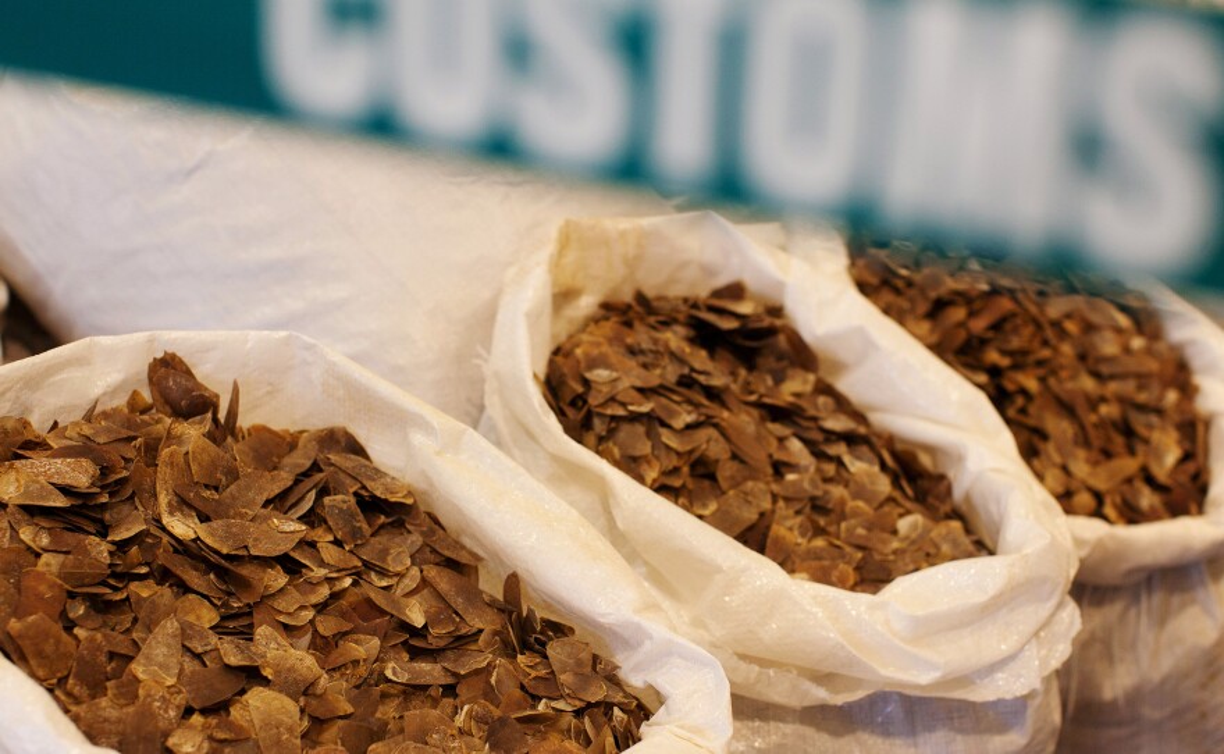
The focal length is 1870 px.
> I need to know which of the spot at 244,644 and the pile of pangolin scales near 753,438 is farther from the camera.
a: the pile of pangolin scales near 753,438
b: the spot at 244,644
a
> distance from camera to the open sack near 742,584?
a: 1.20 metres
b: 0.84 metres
a
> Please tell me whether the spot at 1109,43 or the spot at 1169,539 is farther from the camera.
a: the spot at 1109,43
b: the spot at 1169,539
b
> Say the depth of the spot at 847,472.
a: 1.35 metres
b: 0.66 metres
a
